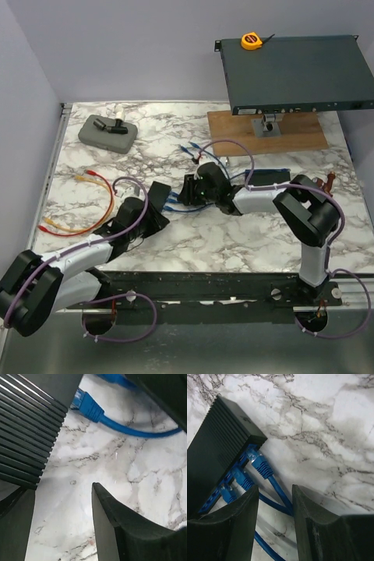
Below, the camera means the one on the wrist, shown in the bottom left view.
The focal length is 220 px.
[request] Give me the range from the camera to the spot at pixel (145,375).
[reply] About 16cm from the camera.
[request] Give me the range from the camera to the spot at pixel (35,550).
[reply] About 17cm from the camera.
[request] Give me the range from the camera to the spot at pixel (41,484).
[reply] About 16cm from the camera.
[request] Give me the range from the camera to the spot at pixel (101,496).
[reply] About 11cm from the camera.
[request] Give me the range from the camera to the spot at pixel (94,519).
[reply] About 13cm from the camera.
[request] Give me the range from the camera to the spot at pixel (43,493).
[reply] About 16cm from the camera.
